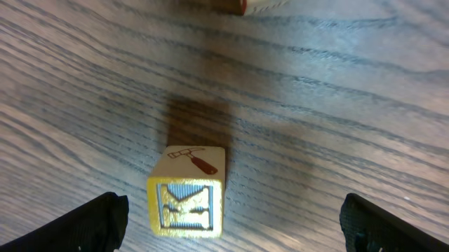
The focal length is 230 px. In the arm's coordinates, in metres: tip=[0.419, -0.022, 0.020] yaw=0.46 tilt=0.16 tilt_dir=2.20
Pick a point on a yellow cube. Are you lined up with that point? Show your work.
Yellow cube: at (186, 179)
Where the gripper would land: (222, 206)
Error right in the image ≈ -0.015 m
Error up in the image ≈ 0.015 m
Image right, in the arm's axes = (cos(yaw), sin(yaw)) = (cos(0.46), sin(0.46)) = (0.896, 0.444)
Image up, in the arm's axes = (-sin(yaw), cos(yaw)) = (-0.444, 0.896)
Move = error right * image right + error up * image up = -0.015 * (0.896, 0.444) + 0.015 * (-0.444, 0.896) = (-0.020, 0.007) m
New position = tip + move = (0.419, -0.022) + (-0.020, 0.007) = (0.399, -0.015) m
Length of the move = sqrt((-0.020)^2 + 0.007^2) = 0.021 m
Lined up (within 0.02 m)? 0.021 >= 0.02, so no
